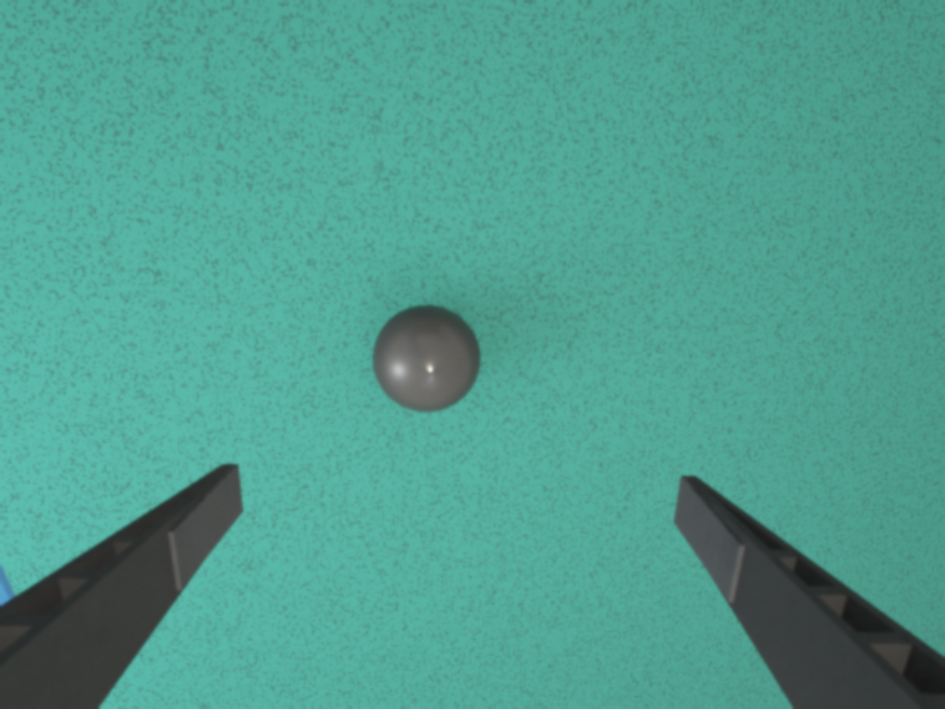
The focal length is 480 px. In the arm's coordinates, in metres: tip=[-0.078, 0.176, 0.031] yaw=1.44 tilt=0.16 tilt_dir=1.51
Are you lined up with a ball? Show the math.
Ball: at (425, 358)
Where the gripper would land: (431, 384)
Error right in the picture ≈ -0.002 m
Error up in the picture ≈ 0.011 m
Picture right, in the arm's axes = (cos(yaw), sin(yaw)) = (cos(1.44), sin(1.44)) = (0.130, 0.991)
Picture up, in the arm's axes = (-sin(yaw), cos(yaw)) = (-0.991, 0.130)
Move = error right * picture right + error up * picture up = -0.002 * (0.130, 0.991) + 0.011 * (-0.991, 0.130) = (-0.011, -0.001) m
New position = tip + move = (-0.078, 0.176) + (-0.011, -0.001) = (-0.089, 0.175) m
Distance to move = sqrt((-0.011)^2 + (-0.001)^2) = 0.011 m
Lined up (within 0.02 m)? 0.011 < 0.02, so yes
